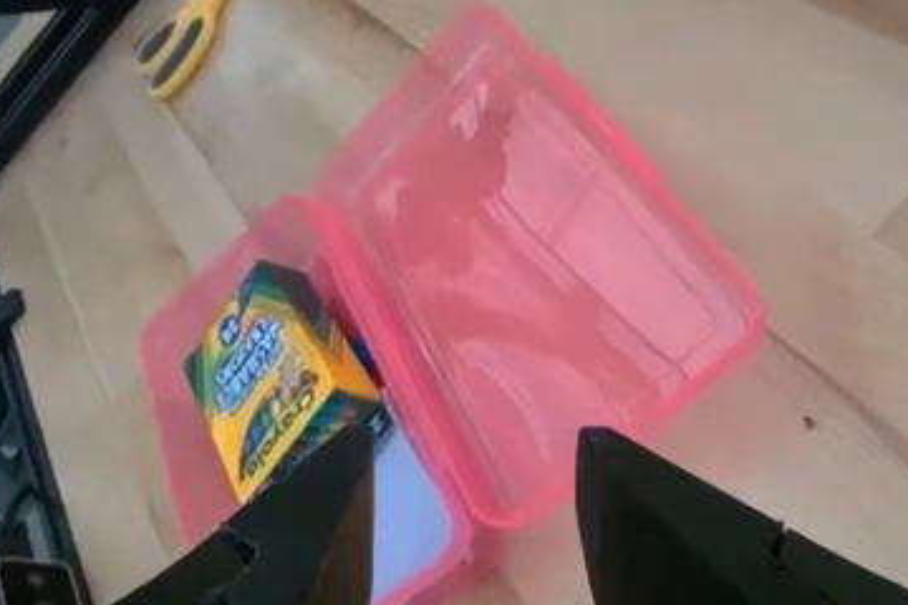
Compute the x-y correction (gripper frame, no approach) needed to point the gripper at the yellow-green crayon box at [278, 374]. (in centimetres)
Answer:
7 centimetres left, 10 centimetres down
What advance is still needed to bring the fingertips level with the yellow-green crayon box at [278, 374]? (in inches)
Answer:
9 inches
